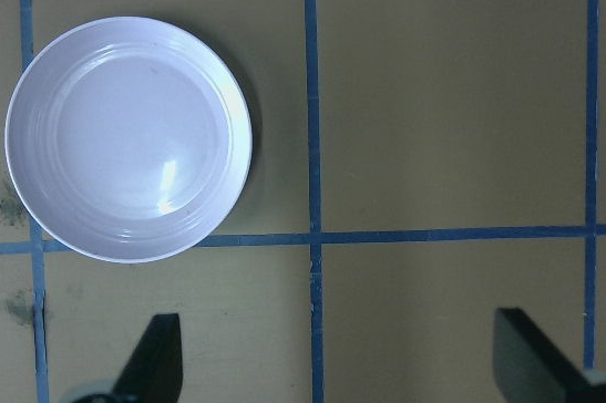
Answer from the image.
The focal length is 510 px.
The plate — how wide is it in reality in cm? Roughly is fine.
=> 20 centimetres.
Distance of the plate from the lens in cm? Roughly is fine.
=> 44 centimetres.
